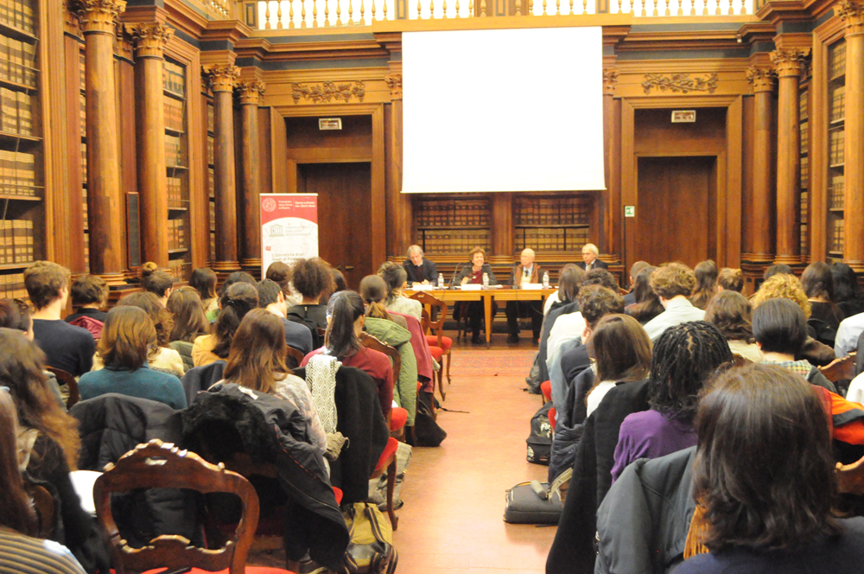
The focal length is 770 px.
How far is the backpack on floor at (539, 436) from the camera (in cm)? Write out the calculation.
Edges: (547, 402), (539, 464)
Real size ≈ 37.9 cm
Size in the image = √((547 − 539)² + (464 − 402)²) = 63 px
Distance from the camera = focal length × real size ÷ size in the image = 770 × 37.9 ÷ 63 = 463.2 cm
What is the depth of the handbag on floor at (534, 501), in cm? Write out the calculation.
Edges: (505, 505), (562, 505)
Real size ≈ 28.0 cm
Size in the image = 562 − 505 = 57 px
Distance from the camera = focal length × real size ÷ size in the image = 770 × 28.0 ÷ 57 = 378.2 cm
